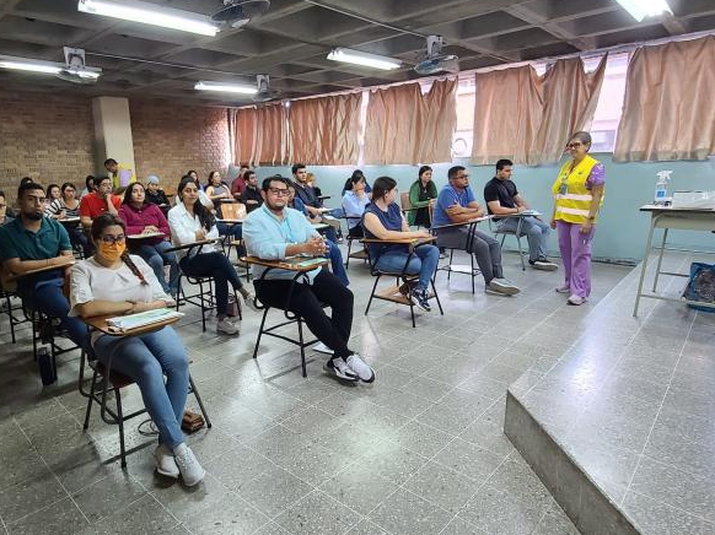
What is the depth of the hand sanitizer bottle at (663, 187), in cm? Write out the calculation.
Opposite edges: (664, 169), (662, 205)
Actual span ≈ 27.7 cm
Span in pixels = √((664 - 662)² + (205 - 169)²) = 36 px
Focal length ≈ 480 px
Depth = focal length × actual span / span in pixels = 480 × 27.7 / 36 = 369.3 cm
